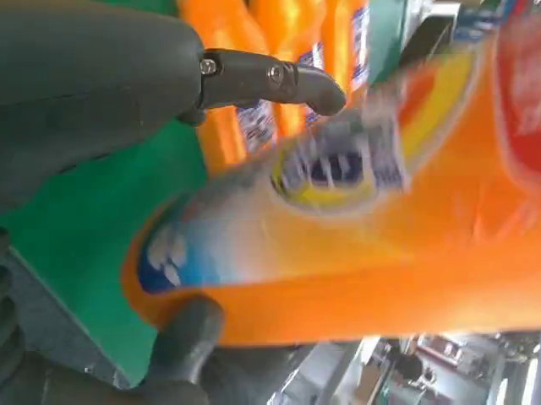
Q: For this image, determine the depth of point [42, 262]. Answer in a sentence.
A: It's 0.246 m away.
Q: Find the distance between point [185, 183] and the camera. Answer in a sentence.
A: It's 0.351 m away.
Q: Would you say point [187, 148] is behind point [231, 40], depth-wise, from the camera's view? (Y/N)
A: Y
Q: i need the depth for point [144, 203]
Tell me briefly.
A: 0.314 m.
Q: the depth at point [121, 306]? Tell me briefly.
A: Maybe 0.328 m.
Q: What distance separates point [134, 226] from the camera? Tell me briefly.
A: 0.312 m, roughly.
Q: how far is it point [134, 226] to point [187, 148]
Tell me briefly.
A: Straight line: 0.086 m.
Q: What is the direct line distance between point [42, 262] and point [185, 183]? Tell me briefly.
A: roughly 0.142 m
